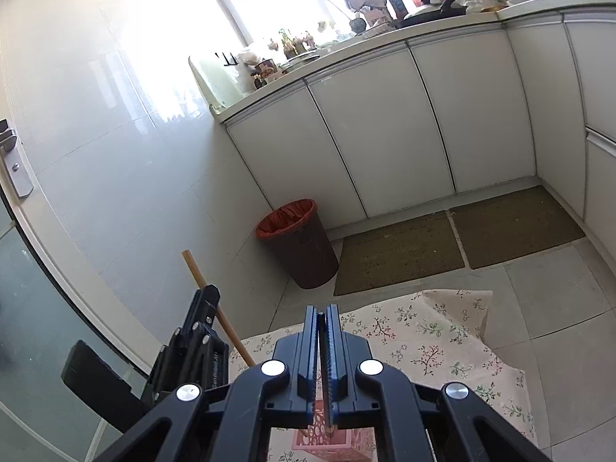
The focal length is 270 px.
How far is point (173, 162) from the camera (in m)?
0.76
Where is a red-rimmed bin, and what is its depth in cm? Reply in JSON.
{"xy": [293, 232], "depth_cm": 95.5}
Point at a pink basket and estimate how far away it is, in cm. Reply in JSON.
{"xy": [340, 452], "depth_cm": 26.7}
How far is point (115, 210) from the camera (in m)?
0.55
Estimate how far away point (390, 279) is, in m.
0.96
